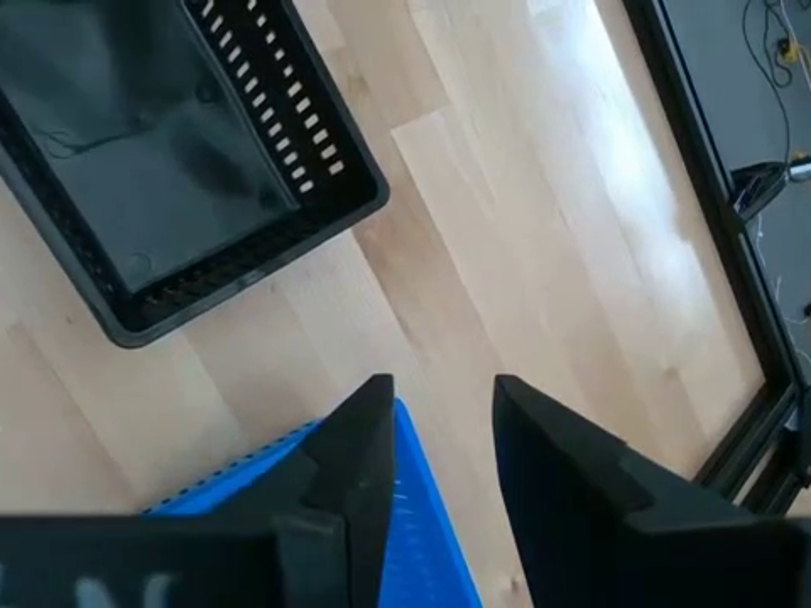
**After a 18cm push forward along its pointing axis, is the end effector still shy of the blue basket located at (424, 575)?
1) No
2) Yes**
1

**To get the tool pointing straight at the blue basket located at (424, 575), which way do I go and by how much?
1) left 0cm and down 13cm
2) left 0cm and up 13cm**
1

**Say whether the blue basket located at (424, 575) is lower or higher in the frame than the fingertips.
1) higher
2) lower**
2

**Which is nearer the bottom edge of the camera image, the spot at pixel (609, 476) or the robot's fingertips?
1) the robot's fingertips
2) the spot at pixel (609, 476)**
2

